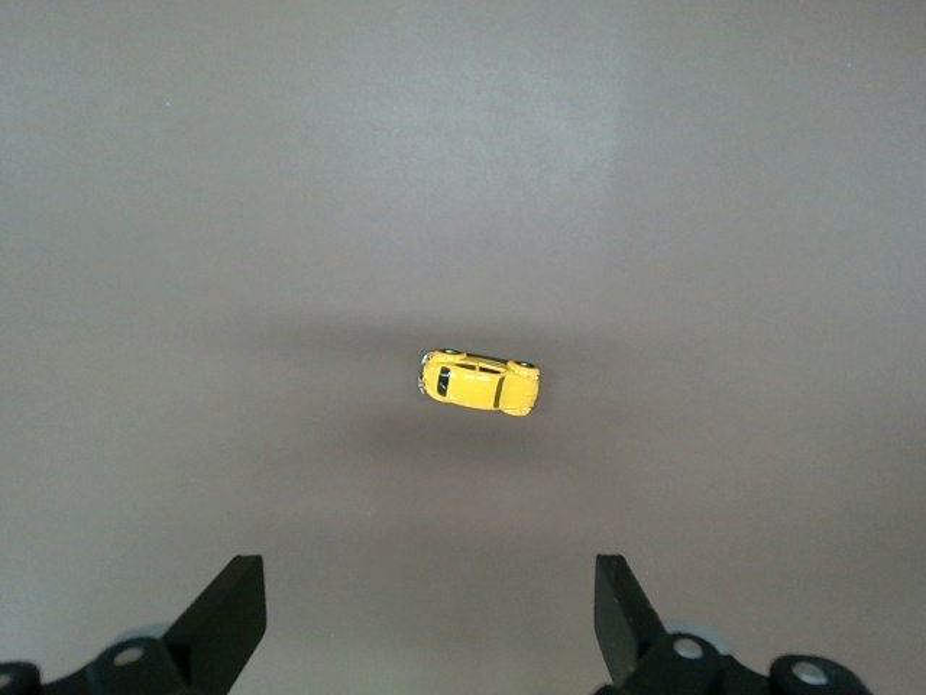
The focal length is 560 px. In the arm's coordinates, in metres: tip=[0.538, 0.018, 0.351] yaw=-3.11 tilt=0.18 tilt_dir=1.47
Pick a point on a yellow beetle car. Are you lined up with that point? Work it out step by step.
Yellow beetle car: at (468, 380)
Spot straight below the gripper: (464, 318)
Error right in the picture ≈ 0.003 m
Error up in the picture ≈ -0.047 m
Picture right, in the arm's axes = (cos(yaw), sin(yaw)) = (cos(-3.11), sin(-3.11)) = (-1.000, -0.032)
Picture up, in the arm's axes = (-sin(yaw), cos(yaw)) = (0.032, -1.000)
Move = error right × picture right + error up × picture up = 0.003 × (-1.000, -0.032) + (-0.047) × (0.032, -1.000) = (-0.005, 0.047) m
Target = tip + move = (0.538, 0.018) + (-0.005, 0.047) = (0.533, 0.065) m
Length of the move = √((-0.005)² + 0.047²) = 0.047 m
Lined up (within 0.02 m)? 0.047 ≥ 0.02, so no
